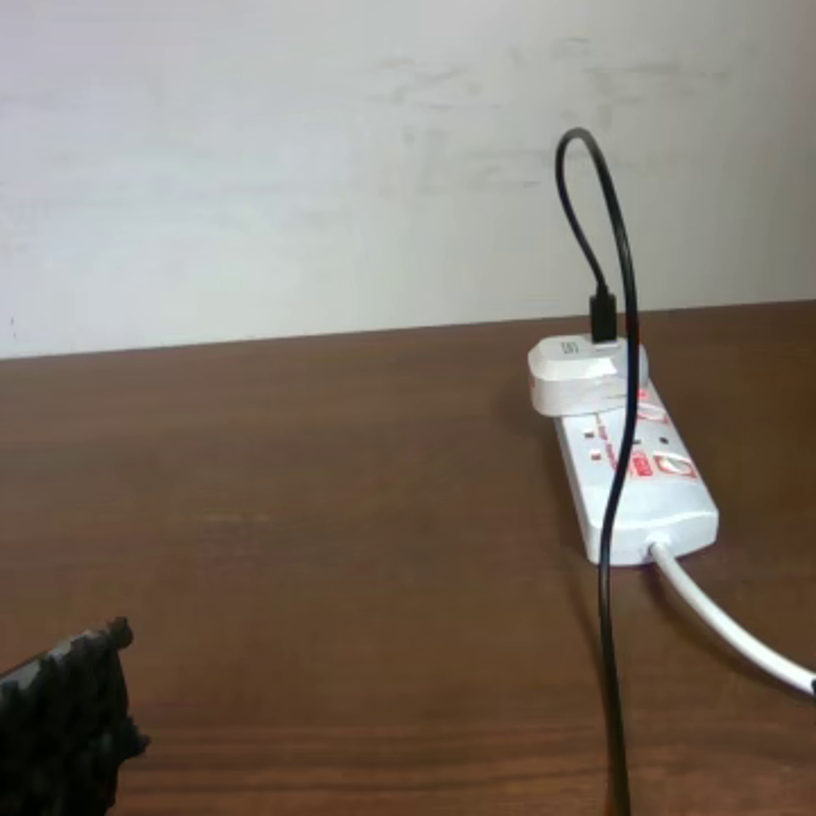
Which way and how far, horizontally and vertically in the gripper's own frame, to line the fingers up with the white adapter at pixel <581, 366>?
The gripper should go 5.5 centimeters right and 8.4 centimeters down.

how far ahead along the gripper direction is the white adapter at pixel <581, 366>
About 32.3 centimeters, forward only.

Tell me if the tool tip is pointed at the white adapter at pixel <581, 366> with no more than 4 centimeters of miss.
nope

